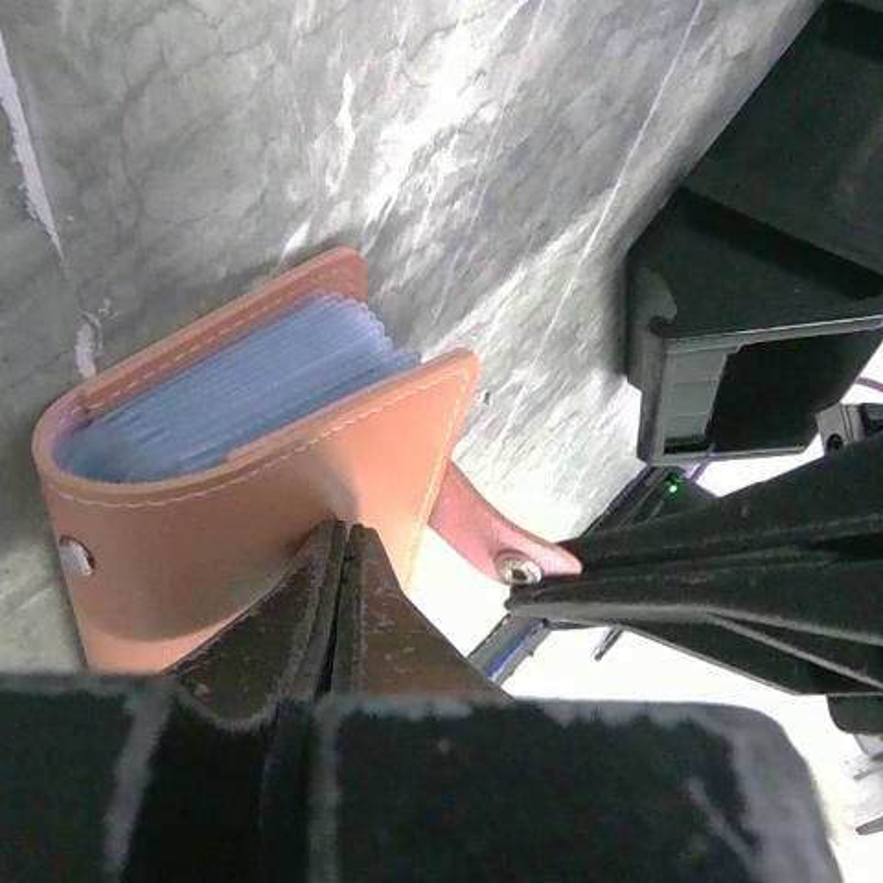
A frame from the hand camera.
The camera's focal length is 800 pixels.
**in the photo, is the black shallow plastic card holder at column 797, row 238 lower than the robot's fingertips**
no

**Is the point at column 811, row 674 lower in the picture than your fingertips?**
yes

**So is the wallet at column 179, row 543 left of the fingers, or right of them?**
left

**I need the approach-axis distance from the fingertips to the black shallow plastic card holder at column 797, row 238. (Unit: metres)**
0.122

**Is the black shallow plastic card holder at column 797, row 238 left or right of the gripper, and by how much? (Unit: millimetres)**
right 132

